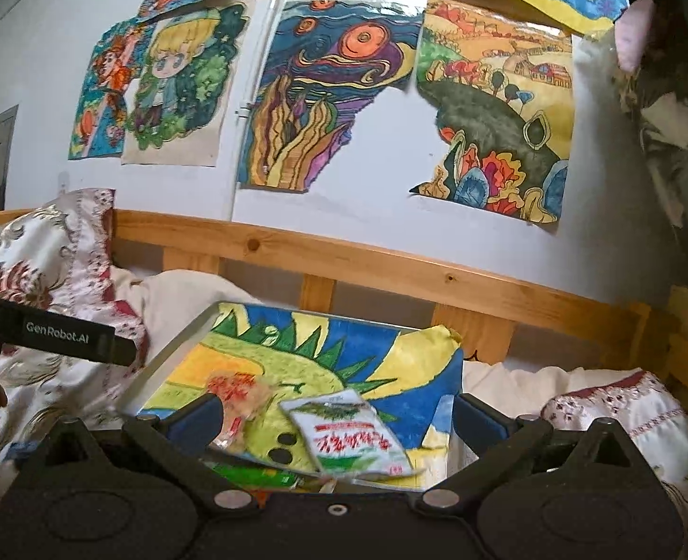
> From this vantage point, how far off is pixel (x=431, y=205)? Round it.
52 cm.
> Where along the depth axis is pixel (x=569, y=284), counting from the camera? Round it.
48 cm.
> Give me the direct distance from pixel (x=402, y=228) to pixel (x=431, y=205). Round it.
6 cm.
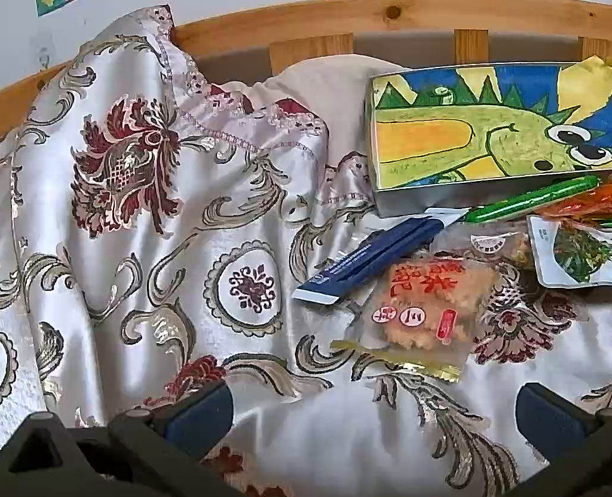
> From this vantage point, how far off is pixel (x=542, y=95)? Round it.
51 cm.
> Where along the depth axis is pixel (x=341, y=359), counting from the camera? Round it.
27 cm.
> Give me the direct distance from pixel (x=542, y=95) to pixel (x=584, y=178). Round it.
23 cm.
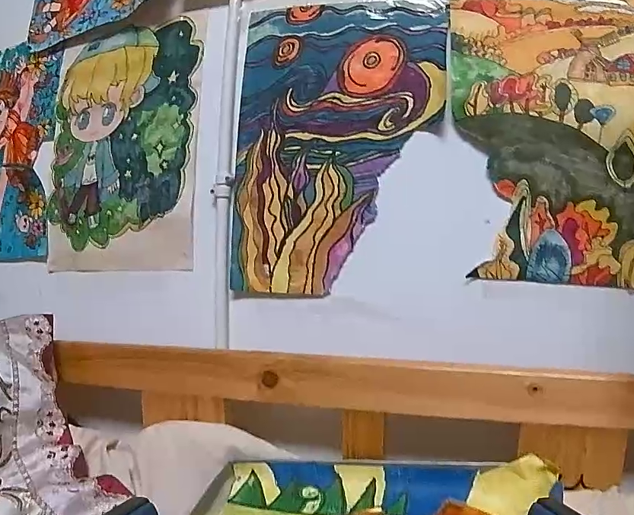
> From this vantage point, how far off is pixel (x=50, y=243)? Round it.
81 cm.
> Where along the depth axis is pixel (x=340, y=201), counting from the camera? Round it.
67 cm.
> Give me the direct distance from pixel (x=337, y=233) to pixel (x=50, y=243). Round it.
45 cm.
